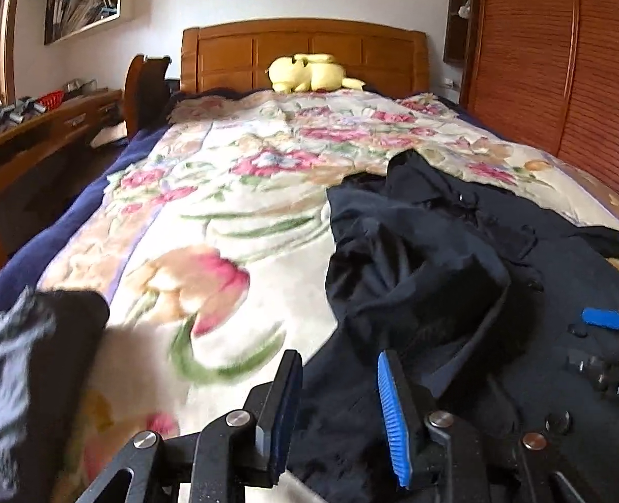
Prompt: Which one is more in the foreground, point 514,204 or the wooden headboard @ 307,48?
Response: point 514,204

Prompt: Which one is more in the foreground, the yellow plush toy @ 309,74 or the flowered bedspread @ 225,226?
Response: flowered bedspread

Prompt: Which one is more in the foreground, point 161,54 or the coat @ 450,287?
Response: coat @ 450,287

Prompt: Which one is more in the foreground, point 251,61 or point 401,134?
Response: point 401,134

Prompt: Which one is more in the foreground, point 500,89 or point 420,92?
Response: point 500,89

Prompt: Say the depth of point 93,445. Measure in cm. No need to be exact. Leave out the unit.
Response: 17

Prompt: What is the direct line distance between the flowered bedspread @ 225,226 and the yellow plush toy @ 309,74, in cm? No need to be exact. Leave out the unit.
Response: 131

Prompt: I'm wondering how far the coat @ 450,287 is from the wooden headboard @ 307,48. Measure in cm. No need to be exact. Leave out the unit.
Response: 181

